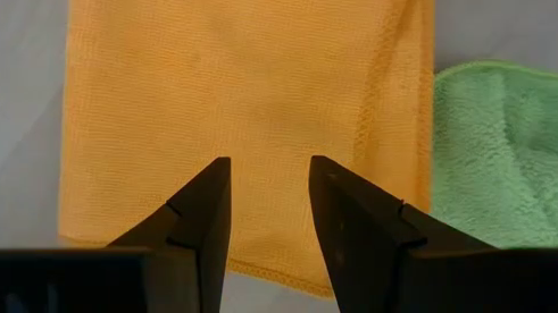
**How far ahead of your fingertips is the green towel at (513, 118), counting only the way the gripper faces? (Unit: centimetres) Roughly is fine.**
Roughly 6 centimetres ahead of the tips.

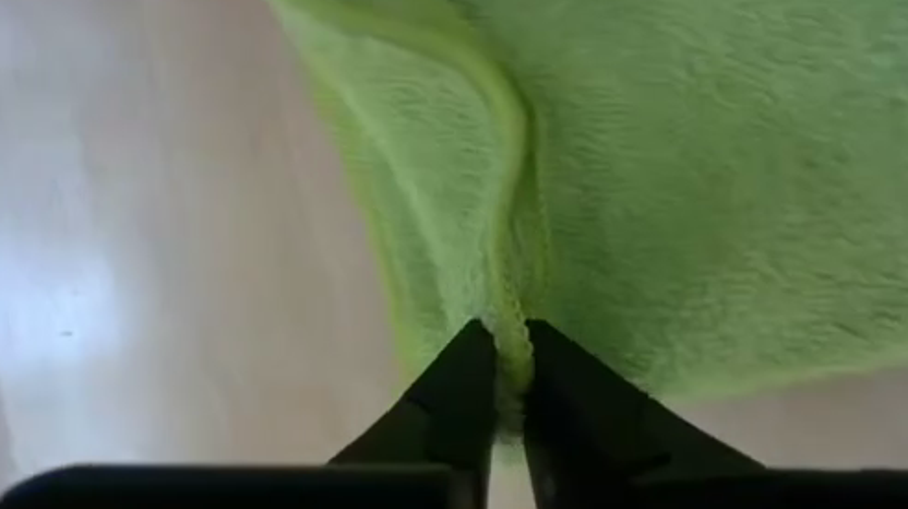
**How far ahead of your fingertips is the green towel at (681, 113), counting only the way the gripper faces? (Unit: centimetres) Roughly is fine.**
Roughly 2 centimetres ahead of the tips.

